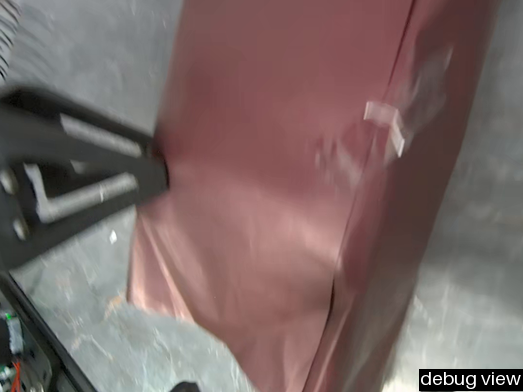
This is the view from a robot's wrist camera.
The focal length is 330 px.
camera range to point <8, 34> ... 0.58m
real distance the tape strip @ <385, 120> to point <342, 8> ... 0.04m
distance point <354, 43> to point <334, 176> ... 0.04m
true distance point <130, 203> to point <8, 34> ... 0.56m
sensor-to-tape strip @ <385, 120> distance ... 0.11m
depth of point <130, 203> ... 0.18m
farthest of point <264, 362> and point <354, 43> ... Point <264, 362>
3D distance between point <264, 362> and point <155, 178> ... 0.10m
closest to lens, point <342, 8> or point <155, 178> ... Point <342, 8>
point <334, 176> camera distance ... 0.12m
